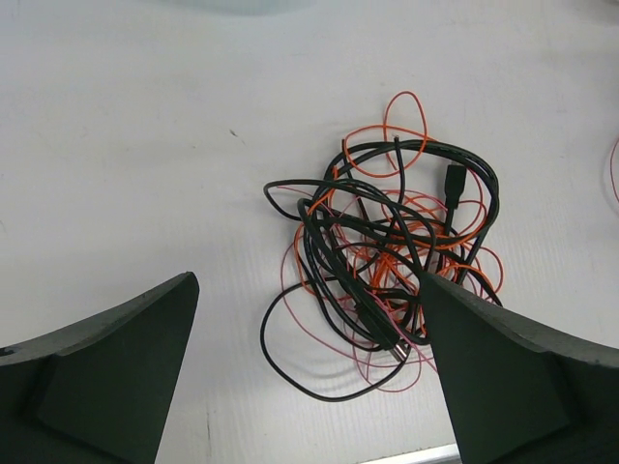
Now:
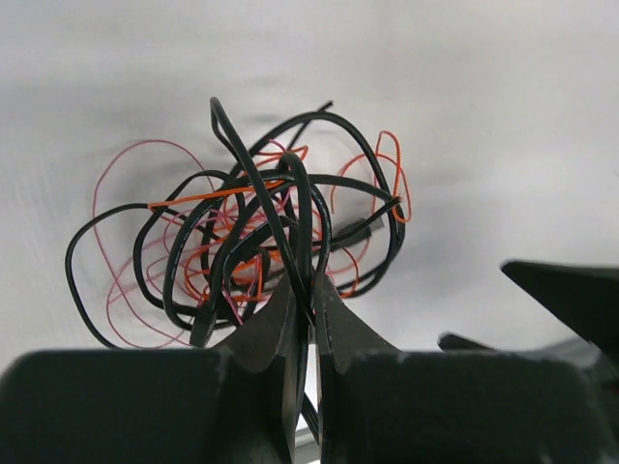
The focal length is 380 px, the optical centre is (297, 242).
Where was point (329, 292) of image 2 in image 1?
on the gripper
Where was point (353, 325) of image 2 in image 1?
on the gripper
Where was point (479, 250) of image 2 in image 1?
out of view
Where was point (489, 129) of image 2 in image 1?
out of view
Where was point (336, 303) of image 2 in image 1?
on the gripper
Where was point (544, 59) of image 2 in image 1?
out of view
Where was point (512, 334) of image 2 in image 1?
out of view
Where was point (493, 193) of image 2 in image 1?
out of view
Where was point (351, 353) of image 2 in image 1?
on the gripper
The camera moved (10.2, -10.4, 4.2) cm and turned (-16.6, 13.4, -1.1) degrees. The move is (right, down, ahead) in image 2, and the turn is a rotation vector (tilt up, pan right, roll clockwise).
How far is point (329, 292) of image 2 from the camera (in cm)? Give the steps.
In image 1: it moves with the camera, so can't triangulate
Estimated depth ≈ 11.9 cm
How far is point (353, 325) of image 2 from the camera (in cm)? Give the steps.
In image 1: it moves with the camera, so can't triangulate
Estimated depth ≈ 9.2 cm
